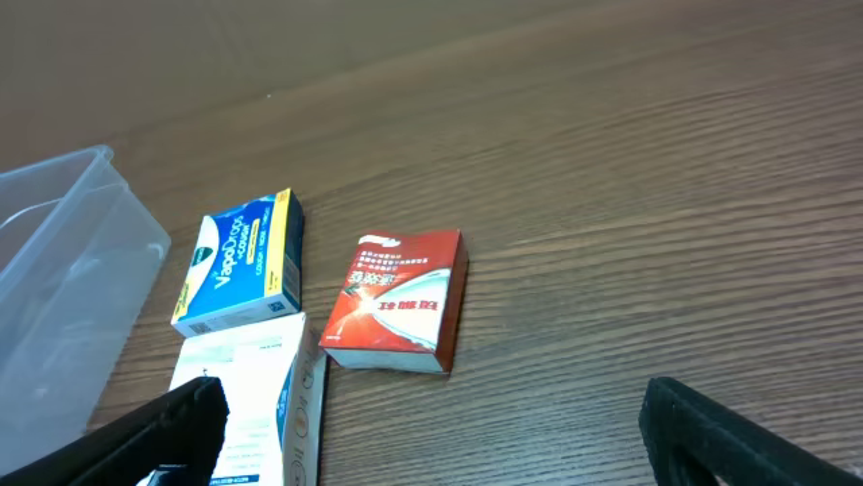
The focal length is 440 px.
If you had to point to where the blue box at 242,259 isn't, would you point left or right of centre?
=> Right.
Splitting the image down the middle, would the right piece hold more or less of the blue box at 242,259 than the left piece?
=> Less.
